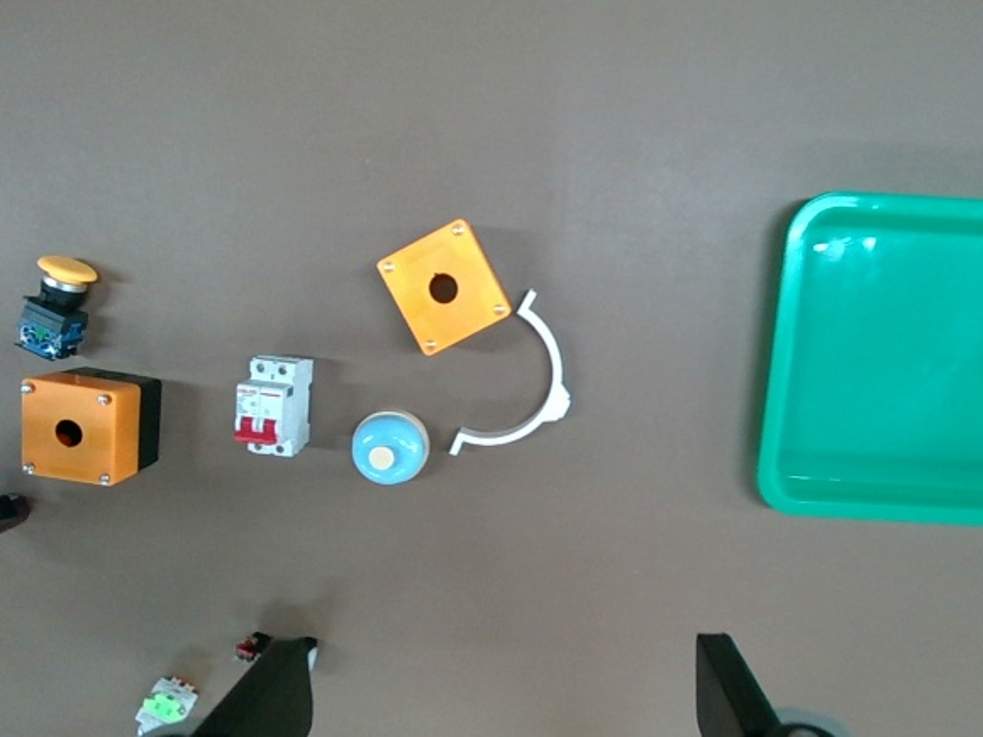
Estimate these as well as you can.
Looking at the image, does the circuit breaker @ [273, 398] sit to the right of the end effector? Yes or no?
No.
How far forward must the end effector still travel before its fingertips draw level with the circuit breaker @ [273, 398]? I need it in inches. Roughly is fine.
13
